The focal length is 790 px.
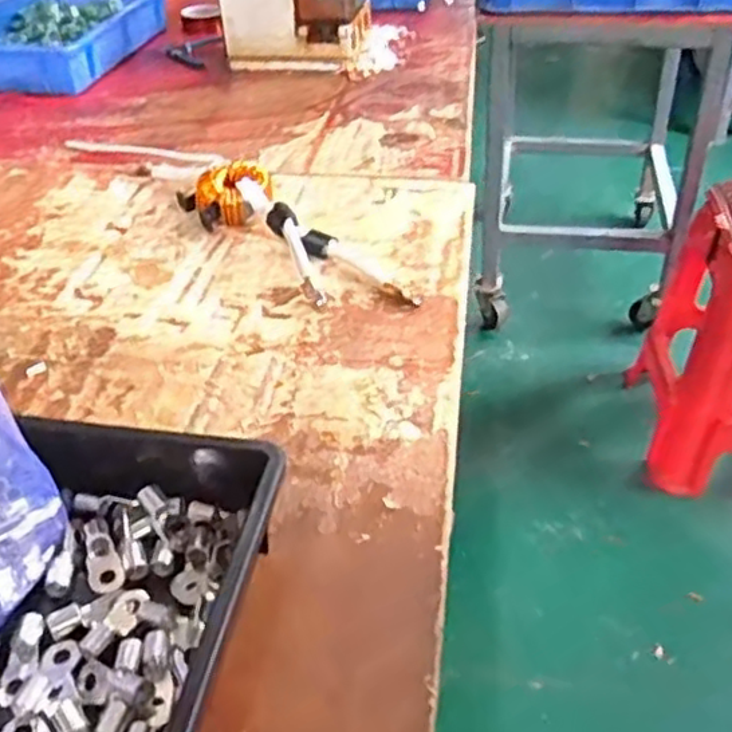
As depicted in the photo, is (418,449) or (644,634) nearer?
(418,449)

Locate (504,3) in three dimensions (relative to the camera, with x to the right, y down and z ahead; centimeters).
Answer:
(26.8, -70.1, 152.6)

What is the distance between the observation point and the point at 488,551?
133.3cm

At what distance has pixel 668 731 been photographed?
3.887 ft

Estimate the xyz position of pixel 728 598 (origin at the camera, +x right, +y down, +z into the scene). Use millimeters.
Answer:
(593, 380, 1293)

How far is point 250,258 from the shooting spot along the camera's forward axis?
2.645ft

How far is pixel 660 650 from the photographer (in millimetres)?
1211

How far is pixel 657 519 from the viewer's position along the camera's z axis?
4.671 ft

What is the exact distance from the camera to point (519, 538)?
138.1 centimetres

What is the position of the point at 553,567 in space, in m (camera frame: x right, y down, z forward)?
(0.317, 0.342, 1.341)

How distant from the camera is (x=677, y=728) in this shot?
1.189m

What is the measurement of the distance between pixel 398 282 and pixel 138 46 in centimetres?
86.2

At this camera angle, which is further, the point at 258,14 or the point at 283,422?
the point at 258,14

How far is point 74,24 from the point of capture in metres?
1.360

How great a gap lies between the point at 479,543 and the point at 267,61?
2.853 ft

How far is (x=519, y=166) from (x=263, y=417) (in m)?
1.846

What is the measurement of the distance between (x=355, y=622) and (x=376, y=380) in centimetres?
22.6

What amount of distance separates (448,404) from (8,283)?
454 millimetres

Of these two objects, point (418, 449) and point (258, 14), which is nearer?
point (418, 449)

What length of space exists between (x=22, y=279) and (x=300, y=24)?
685 millimetres

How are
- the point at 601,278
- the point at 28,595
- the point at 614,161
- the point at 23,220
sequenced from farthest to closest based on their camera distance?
the point at 614,161 > the point at 601,278 > the point at 23,220 > the point at 28,595

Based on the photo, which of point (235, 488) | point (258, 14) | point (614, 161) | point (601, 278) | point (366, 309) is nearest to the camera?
point (235, 488)

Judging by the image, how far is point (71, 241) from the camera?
2.729 feet
